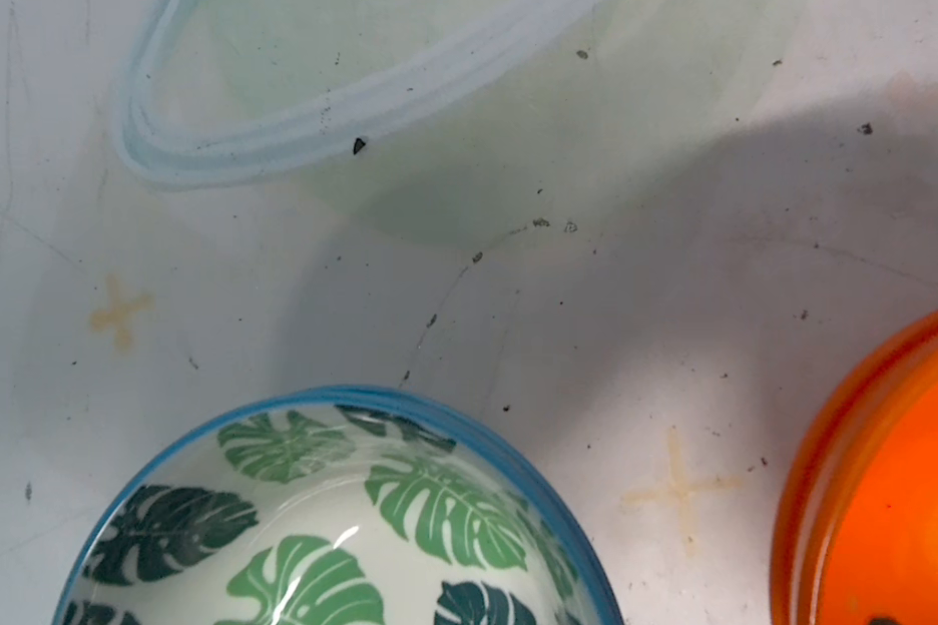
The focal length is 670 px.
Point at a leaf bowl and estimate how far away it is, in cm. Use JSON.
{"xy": [341, 520], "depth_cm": 17.3}
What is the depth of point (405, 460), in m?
0.161
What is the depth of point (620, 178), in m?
0.194
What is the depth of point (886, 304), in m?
0.181
